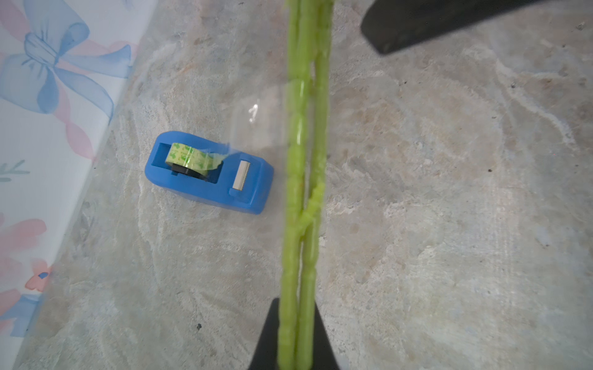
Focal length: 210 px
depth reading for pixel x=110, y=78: 32.7 cm
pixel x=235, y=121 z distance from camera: 24.8 cm
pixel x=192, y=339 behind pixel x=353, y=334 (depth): 3.1 cm
